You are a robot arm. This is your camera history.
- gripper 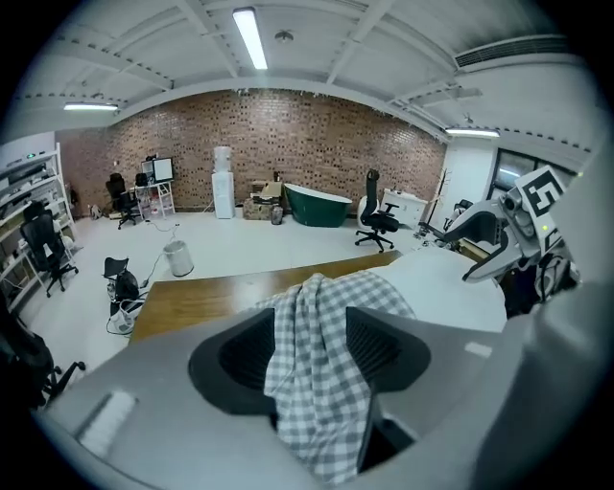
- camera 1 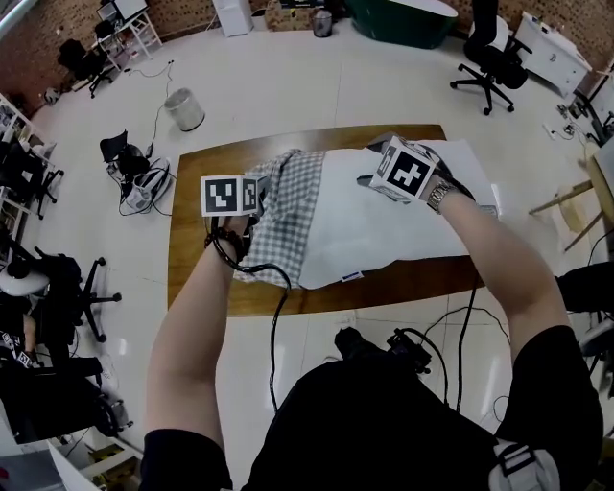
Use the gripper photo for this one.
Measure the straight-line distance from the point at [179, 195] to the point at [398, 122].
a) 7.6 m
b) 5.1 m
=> b
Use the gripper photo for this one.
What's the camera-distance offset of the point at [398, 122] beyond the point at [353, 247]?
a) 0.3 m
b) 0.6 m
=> a
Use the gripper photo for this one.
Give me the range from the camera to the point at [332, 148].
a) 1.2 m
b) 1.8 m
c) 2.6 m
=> c
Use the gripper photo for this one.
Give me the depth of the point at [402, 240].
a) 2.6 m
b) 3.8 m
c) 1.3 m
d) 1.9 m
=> a
